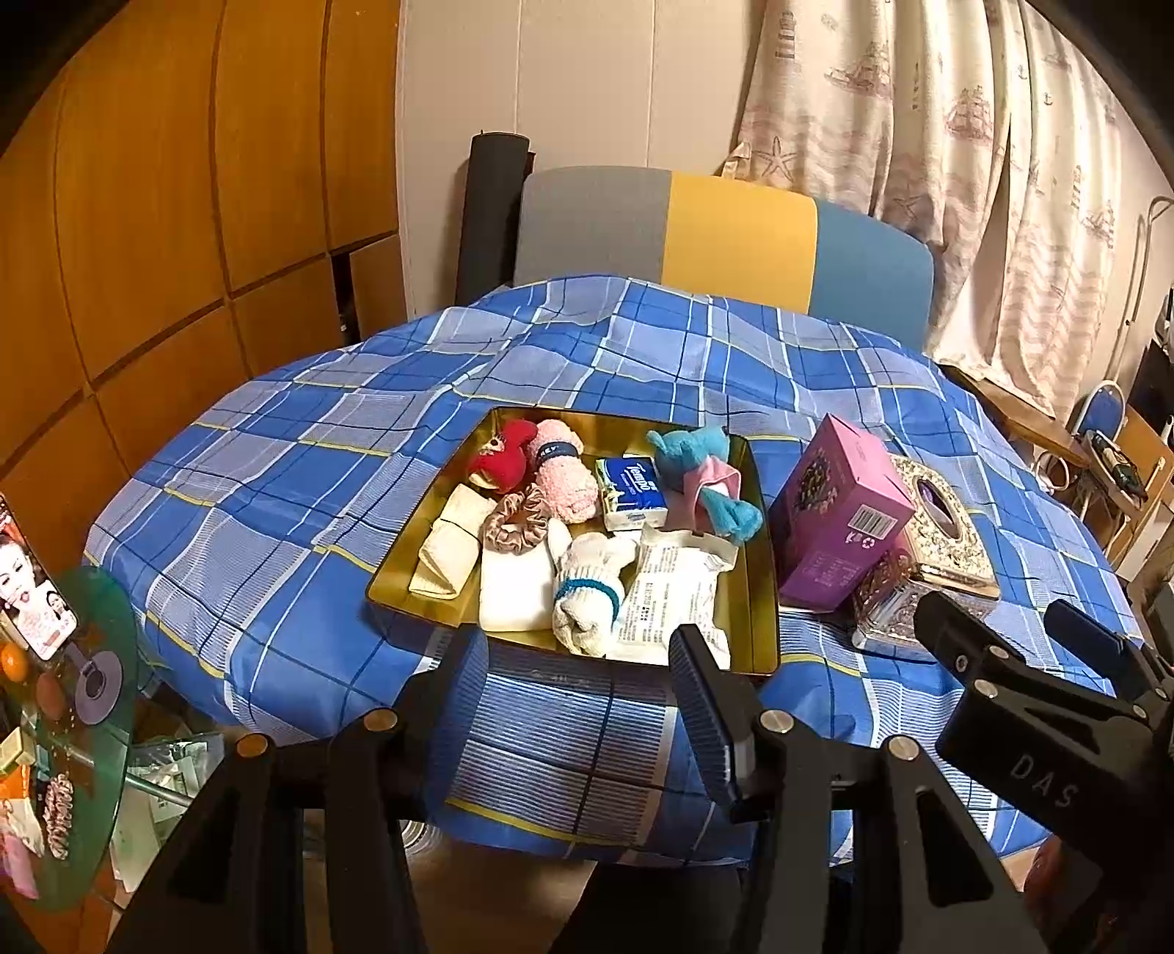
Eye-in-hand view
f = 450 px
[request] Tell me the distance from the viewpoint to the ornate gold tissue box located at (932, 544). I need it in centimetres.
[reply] 25.4 cm
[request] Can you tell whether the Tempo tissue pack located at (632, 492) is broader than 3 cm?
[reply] yes
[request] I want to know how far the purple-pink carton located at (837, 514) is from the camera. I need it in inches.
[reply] 10.5 in
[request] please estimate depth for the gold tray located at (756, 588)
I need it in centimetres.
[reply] 31.1 cm
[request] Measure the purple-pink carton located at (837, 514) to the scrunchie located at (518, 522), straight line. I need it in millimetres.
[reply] 246 mm
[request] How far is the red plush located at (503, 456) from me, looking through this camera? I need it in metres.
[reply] 0.410 m
